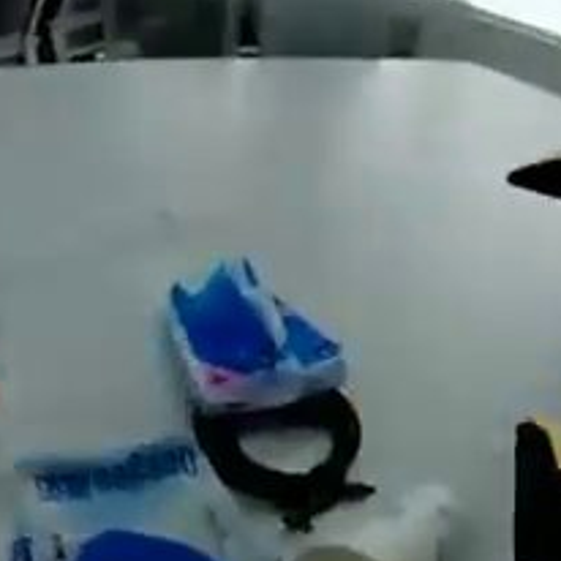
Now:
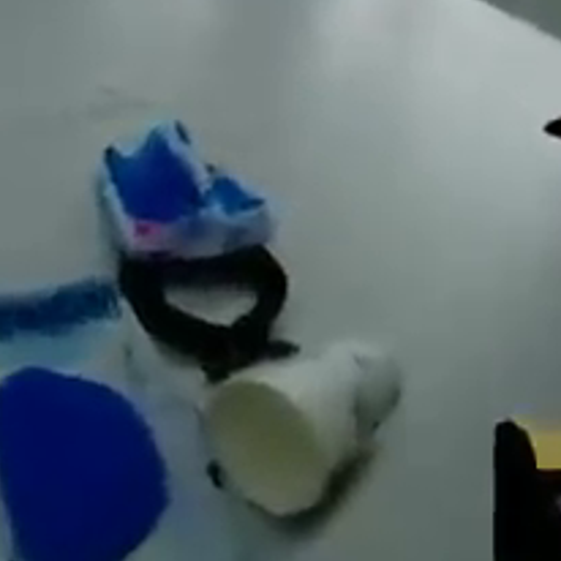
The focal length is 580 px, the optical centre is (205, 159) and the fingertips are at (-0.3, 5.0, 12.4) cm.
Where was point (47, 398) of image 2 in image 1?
[130, 560]
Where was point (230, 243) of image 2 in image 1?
[305, 391]
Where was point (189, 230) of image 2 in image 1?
[265, 381]
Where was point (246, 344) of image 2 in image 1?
[324, 489]
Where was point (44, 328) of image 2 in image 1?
[123, 487]
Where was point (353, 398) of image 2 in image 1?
[436, 552]
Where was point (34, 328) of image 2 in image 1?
[112, 487]
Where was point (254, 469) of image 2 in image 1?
out of view
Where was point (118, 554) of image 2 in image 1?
out of view
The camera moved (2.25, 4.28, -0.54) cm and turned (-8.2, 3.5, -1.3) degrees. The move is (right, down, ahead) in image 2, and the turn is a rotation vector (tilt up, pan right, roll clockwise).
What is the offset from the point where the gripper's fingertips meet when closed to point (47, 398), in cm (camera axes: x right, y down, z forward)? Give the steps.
In image 1: (130, 560)
Lens distortion: too large to triangulate
Depth ≈ 26.3 cm
Right of the camera ≈ -7.8 cm
Down from the camera ≈ 11.9 cm
Offset = (right, down, depth) − fingertips = (-7.8, 11.9, 26.3) − (-0.3, 5.0, 12.4) = (-7.5, 6.9, 13.9) cm
Would the fingertips close on that exact spot? no
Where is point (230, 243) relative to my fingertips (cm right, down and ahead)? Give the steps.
In image 1: (305, 391)
Lens distortion: too large to triangulate
Depth ≈ 37.0 cm
Right of the camera = (x − centre x) × depth / focal length = (230 − 205) × 37.0 / 580 = 1.6 cm
Down from the camera = (y − centre y) × depth / focal length = (243 − 159) × 37.0 / 580 = 5.4 cm
Offset = (right, down, depth) − fingertips = (1.6, 5.4, 37.0) − (-0.3, 5.0, 12.4) = (1.9, 0.4, 24.6) cm
Would the fingertips close on that exact spot? no
